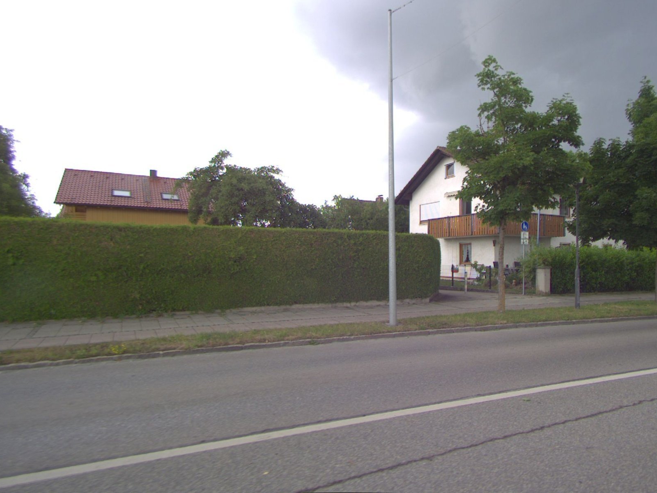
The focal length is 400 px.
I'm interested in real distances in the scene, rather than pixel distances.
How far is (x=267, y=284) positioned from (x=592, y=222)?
10794mm

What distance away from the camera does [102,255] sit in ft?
29.1

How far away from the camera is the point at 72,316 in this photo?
9073 mm

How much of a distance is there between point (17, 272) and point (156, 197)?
76.1 feet

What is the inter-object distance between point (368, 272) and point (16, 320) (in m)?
8.46

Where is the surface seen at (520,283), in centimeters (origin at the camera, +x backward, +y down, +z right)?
(-1929, 174, 934)

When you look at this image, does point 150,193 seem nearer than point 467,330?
No

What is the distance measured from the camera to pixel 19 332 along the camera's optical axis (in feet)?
26.0

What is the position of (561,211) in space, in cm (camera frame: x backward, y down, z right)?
(-2448, -209, 1447)

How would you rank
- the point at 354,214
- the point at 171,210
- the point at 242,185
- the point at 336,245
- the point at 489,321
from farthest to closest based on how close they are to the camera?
the point at 354,214 > the point at 171,210 > the point at 242,185 > the point at 336,245 > the point at 489,321

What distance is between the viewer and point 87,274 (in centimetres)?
885

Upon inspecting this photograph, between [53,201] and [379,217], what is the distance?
82.5ft

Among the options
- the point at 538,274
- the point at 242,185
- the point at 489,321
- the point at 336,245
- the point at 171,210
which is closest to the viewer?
the point at 489,321

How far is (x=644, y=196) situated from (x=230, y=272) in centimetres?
1178

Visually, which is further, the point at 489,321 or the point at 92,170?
the point at 92,170

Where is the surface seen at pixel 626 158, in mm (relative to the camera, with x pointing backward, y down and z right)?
(-12145, -2619, 9258)

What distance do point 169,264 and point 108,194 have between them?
23.0m

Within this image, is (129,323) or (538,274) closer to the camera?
(129,323)

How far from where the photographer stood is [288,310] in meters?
10.9

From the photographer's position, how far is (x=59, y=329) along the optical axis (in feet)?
27.1

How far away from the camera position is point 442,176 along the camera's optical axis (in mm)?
26672

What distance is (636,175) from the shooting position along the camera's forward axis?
13.2 metres

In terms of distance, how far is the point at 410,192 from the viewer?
29841 millimetres
